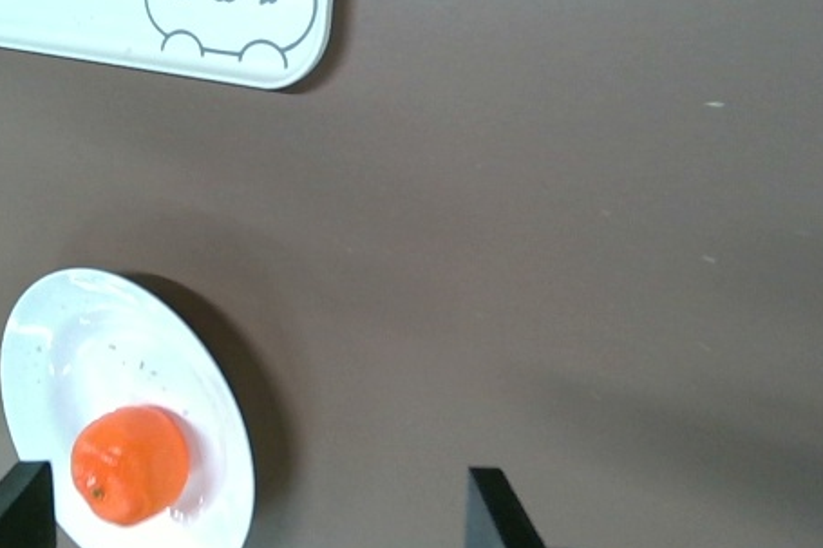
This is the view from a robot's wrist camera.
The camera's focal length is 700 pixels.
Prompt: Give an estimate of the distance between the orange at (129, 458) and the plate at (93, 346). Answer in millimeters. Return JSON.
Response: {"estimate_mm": 96}

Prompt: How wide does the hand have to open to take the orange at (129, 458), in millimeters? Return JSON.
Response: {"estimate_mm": 71}

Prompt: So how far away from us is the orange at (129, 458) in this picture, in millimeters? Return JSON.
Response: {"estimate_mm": 424}

